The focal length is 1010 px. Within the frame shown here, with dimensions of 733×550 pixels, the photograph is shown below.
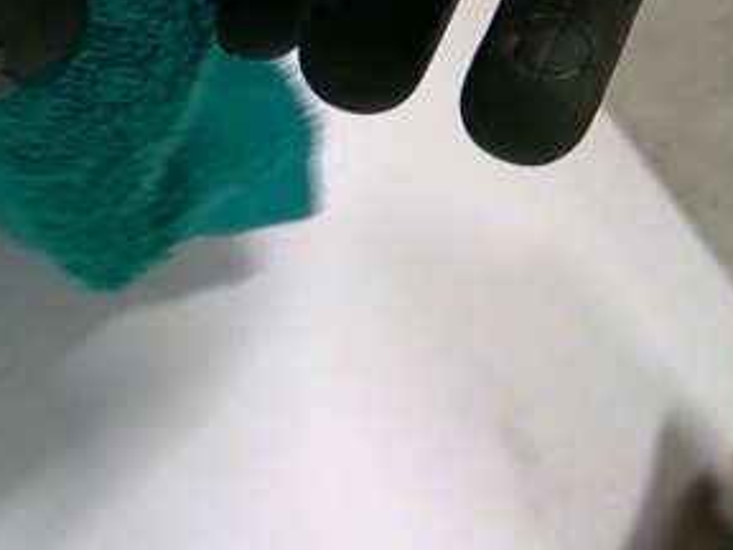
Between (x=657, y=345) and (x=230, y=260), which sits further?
(x=657, y=345)

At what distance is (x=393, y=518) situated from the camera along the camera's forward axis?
0.284 metres

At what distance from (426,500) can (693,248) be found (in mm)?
428

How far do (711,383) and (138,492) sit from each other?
39.4 cm

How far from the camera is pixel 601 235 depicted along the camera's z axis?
537mm

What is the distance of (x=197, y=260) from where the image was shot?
27.1 centimetres

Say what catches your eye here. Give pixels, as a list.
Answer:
- towel (105, 95)

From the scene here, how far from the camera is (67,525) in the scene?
201 mm

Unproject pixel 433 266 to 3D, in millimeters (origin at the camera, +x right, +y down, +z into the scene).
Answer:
(23, -4, 373)

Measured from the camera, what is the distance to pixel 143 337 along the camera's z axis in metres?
0.242

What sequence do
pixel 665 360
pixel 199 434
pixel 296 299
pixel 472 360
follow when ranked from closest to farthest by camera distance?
pixel 199 434 < pixel 296 299 < pixel 472 360 < pixel 665 360

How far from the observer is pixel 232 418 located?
254mm

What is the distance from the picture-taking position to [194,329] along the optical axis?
10.15 inches

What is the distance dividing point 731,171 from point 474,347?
15.00 inches

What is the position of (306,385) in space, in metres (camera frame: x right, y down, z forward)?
(-0.017, 0.030, 0.283)

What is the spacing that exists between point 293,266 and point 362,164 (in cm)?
7.9

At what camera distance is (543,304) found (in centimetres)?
43.0

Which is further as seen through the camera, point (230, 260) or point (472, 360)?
point (472, 360)
